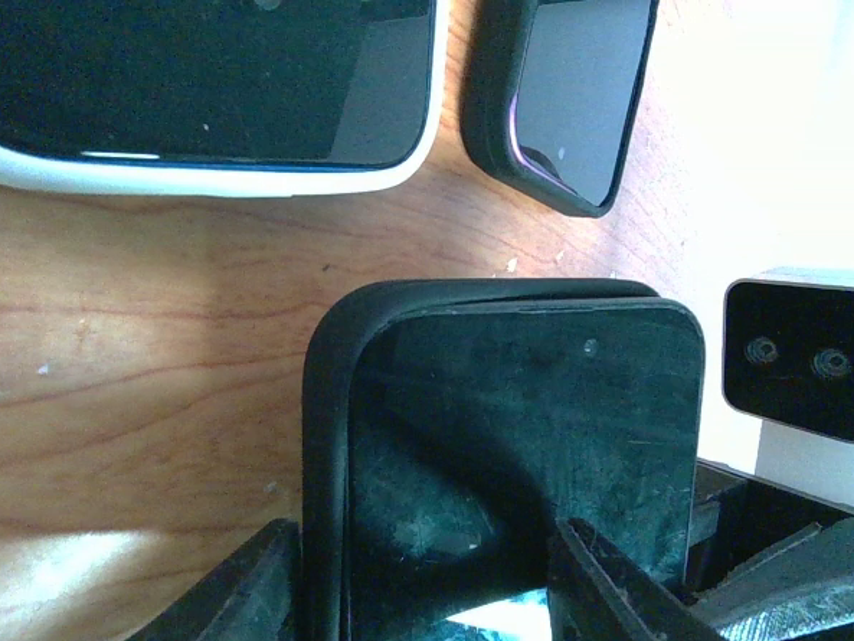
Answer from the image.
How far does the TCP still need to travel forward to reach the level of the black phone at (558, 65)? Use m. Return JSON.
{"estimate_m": 0.071}

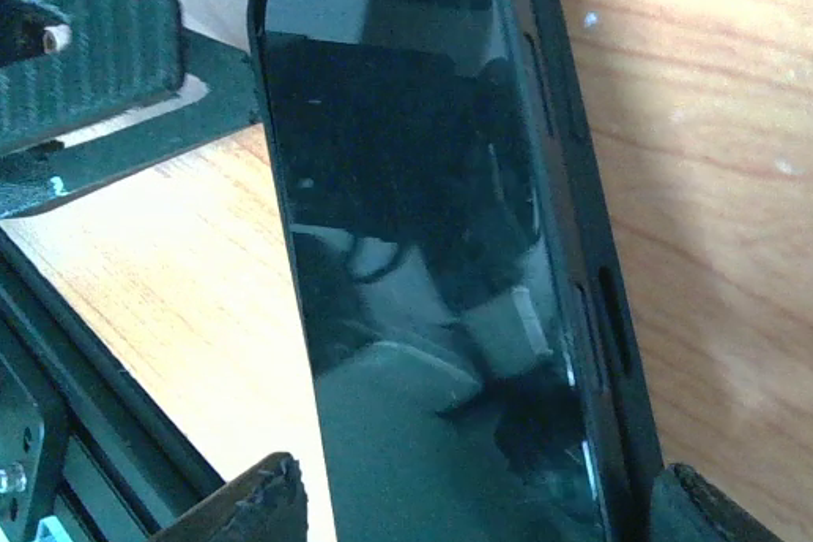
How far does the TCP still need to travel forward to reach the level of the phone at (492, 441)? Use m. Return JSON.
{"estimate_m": 0.008}

